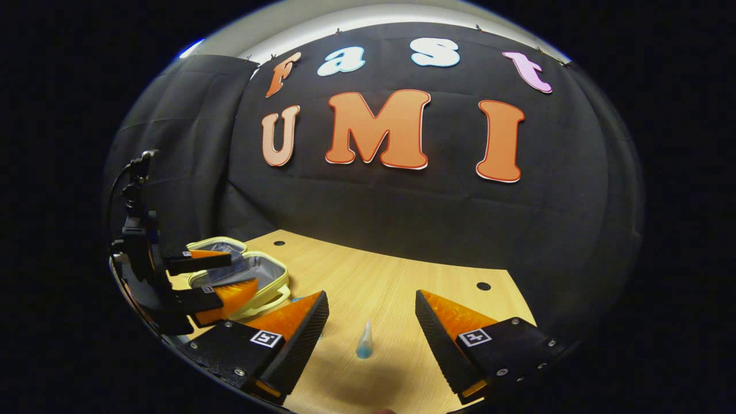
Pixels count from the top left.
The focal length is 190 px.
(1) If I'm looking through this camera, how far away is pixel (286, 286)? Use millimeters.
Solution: 418 mm
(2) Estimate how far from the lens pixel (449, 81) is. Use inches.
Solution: 16.1 in
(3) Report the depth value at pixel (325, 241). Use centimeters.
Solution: 80.2 cm
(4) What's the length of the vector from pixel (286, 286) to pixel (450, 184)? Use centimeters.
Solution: 57.0 cm
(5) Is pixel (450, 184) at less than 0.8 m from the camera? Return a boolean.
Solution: true
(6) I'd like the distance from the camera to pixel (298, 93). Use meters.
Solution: 0.610 m
